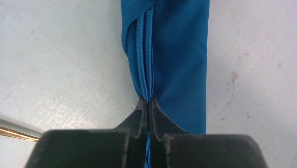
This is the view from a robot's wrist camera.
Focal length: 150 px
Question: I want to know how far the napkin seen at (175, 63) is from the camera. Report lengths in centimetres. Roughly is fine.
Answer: 15

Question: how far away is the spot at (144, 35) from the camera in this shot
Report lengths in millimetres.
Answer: 137

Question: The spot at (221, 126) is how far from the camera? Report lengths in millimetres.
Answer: 182

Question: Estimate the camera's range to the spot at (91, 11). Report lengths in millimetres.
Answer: 132

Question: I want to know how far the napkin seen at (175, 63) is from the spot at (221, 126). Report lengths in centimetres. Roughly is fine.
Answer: 10

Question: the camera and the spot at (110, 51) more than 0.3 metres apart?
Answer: no

